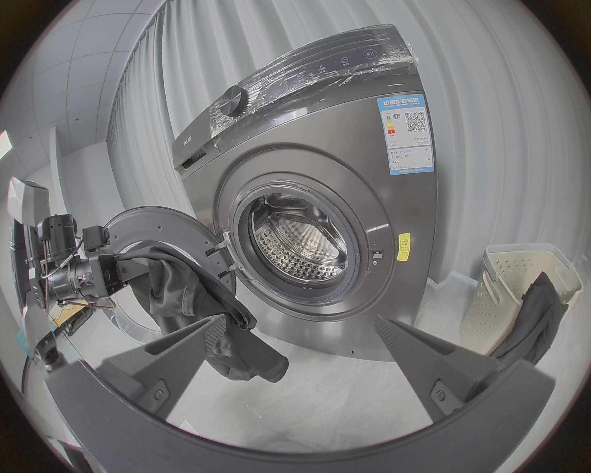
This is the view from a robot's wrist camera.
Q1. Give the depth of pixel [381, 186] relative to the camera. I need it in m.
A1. 0.219 m

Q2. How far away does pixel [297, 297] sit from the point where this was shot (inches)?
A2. 17.1 in

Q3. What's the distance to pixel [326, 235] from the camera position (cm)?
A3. 63.4 cm

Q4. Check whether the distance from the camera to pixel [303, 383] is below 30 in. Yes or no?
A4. Yes

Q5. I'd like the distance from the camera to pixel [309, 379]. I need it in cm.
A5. 45.8 cm

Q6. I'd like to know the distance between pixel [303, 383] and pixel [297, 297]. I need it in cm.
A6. 35.8 cm

